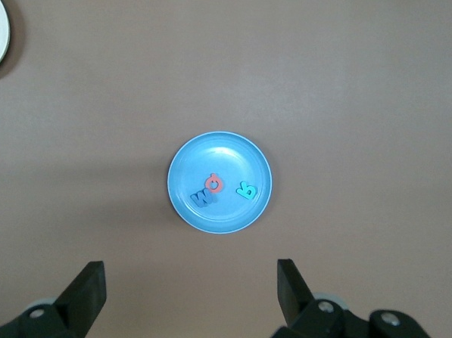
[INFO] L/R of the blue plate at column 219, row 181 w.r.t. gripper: right
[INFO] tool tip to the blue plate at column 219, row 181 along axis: 40.4 centimetres
